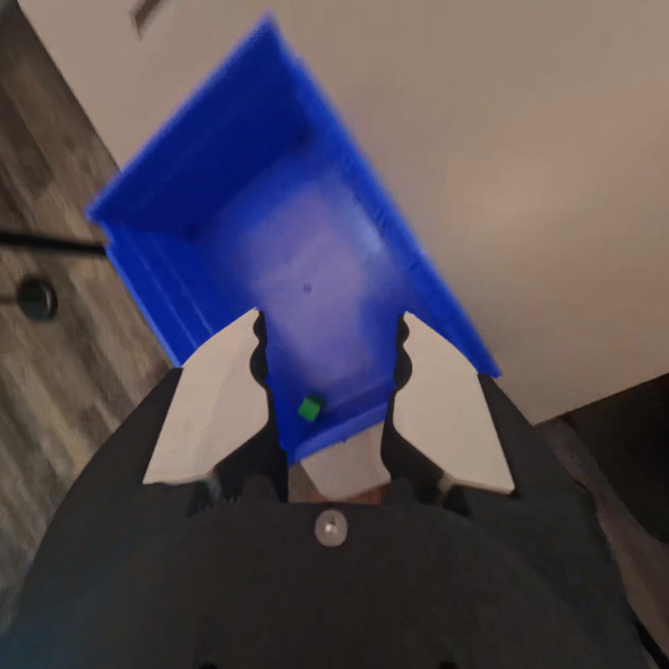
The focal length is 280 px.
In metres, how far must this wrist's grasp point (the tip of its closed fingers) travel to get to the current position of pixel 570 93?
0.284

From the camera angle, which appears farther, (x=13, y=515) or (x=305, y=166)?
(x=13, y=515)

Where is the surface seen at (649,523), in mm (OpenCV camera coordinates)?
(354, 213, 316)

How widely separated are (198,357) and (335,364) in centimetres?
22.2

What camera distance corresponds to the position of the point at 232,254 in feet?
1.049

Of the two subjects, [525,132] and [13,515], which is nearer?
[525,132]

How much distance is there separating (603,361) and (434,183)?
0.221 meters

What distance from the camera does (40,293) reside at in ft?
4.560

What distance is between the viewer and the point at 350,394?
1.016 ft

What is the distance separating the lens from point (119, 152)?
340 millimetres

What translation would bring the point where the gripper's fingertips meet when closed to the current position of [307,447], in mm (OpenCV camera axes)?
(-26, 122, 133)

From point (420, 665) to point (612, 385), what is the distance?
0.320 meters

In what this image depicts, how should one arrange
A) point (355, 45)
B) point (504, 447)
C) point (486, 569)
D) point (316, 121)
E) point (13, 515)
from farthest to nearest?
point (13, 515) → point (355, 45) → point (316, 121) → point (504, 447) → point (486, 569)

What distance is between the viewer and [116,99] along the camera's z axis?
1.086 feet

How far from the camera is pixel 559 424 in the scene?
0.957 metres

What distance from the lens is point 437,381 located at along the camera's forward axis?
0.087 meters

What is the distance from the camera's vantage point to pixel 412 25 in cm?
25.0

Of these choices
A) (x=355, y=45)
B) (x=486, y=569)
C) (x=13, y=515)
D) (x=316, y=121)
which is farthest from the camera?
(x=13, y=515)

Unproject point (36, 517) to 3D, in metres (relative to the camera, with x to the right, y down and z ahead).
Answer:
(-1.838, 1.130, 1.732)

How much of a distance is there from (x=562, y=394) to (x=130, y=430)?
328 mm

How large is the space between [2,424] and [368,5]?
2592 mm

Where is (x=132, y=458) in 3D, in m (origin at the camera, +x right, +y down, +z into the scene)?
(-0.045, 0.028, 0.063)

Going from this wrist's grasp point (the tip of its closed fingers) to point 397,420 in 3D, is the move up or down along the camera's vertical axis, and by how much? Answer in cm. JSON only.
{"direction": "down", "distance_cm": 3.2}

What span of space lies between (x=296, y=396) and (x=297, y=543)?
283 millimetres

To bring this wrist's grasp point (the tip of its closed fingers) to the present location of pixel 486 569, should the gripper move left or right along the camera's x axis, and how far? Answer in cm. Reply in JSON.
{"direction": "right", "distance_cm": 2.5}

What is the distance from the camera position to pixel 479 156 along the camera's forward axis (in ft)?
0.825

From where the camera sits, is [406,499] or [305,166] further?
[305,166]
